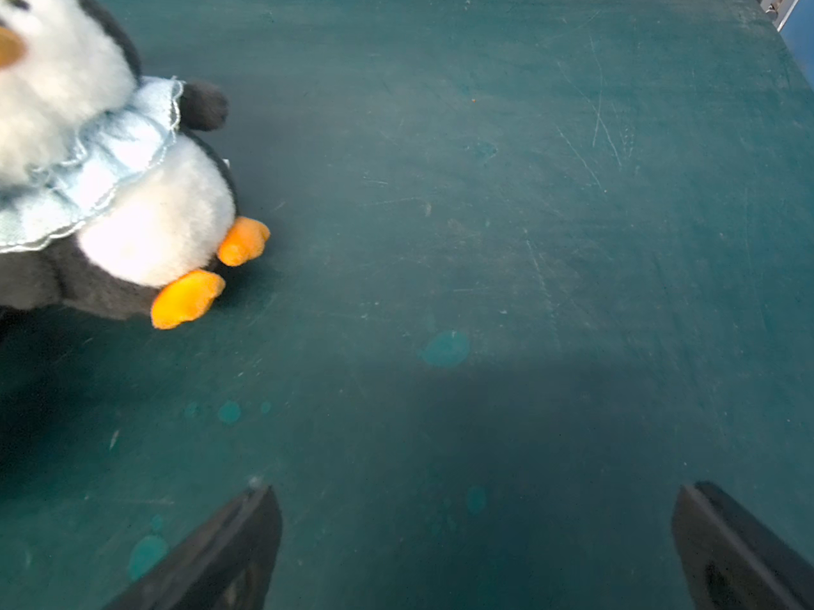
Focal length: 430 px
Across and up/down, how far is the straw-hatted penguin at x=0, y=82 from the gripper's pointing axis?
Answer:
left: 0.130 m / up: 0.080 m
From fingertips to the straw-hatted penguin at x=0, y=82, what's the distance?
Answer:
about 0.166 m
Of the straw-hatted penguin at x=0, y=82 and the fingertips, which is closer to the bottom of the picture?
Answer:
the fingertips
